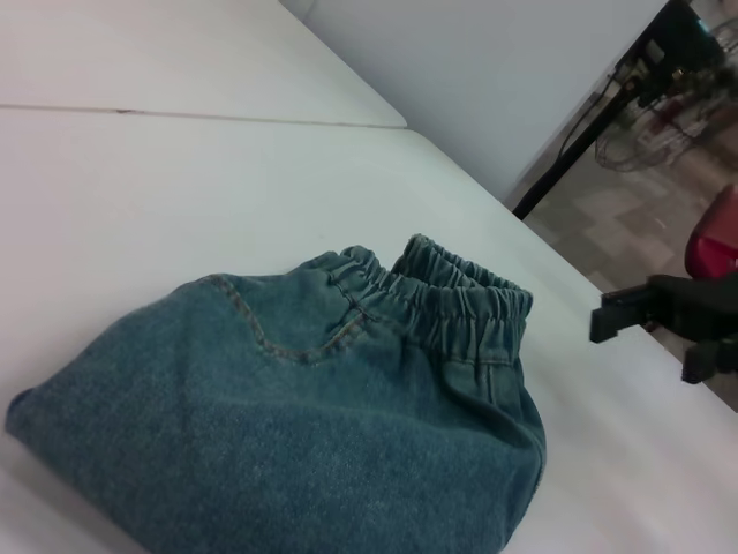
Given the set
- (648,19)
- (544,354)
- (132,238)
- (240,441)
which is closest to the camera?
(240,441)

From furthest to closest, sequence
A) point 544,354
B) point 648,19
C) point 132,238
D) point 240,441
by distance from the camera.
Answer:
point 648,19, point 544,354, point 132,238, point 240,441

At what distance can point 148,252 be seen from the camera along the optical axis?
392 millimetres

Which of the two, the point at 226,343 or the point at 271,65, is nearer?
the point at 226,343

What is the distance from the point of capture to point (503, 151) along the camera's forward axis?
90.1 centimetres

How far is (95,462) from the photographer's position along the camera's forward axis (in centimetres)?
26.1

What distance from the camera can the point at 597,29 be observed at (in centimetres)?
81.7

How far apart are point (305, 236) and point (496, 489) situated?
0.24 metres

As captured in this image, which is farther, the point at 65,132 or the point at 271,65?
the point at 271,65

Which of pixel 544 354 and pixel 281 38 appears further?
pixel 281 38

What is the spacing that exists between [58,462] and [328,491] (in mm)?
103

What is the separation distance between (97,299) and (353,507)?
16.1cm

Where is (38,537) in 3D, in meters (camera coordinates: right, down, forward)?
(-0.111, 0.088, 0.243)

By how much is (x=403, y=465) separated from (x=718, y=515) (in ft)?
1.17

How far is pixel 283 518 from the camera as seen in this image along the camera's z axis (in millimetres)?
267

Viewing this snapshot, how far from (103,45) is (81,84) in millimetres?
82

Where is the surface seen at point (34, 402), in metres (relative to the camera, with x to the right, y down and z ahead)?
(-0.125, 0.047, 0.272)

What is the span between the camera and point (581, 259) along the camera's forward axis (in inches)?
111.90

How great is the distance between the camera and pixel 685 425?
639mm

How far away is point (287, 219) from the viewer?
51.3 centimetres

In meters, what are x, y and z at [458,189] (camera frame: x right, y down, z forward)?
(0.110, -0.102, 0.793)

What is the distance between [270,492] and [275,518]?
0.01 m

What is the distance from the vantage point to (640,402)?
2.041 feet
